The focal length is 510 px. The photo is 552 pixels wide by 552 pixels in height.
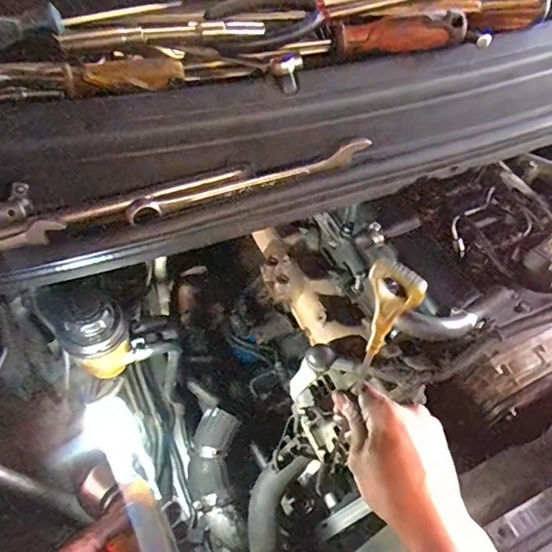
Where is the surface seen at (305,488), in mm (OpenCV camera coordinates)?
(49, 352, 841)

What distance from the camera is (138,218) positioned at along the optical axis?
382mm

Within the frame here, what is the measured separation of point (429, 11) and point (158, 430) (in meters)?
0.713

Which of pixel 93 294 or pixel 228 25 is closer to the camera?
pixel 228 25

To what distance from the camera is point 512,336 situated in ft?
1.878

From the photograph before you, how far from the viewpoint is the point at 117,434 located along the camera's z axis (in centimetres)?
80.5

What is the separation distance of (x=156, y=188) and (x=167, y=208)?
1.7 cm

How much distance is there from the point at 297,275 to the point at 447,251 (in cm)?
23.0

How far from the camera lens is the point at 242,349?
964mm

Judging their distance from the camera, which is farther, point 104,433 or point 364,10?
point 104,433

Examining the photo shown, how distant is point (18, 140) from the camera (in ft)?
1.228

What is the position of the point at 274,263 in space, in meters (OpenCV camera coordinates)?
(-0.003, -0.021, 0.842)

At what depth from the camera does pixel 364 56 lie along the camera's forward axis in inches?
16.18

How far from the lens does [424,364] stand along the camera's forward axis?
0.572m

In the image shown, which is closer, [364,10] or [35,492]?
[364,10]

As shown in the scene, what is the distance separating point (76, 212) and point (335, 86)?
0.225m

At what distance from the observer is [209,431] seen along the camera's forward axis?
79.5 cm

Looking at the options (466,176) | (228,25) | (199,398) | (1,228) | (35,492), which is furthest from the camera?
(199,398)

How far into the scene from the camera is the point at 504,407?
57.8cm

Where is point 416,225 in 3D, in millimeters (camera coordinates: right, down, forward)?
(190, -69, 687)

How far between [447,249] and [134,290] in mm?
464

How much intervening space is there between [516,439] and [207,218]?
1.441 feet

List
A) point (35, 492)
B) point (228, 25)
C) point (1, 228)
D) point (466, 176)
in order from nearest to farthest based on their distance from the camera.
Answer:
point (1, 228) → point (228, 25) → point (35, 492) → point (466, 176)
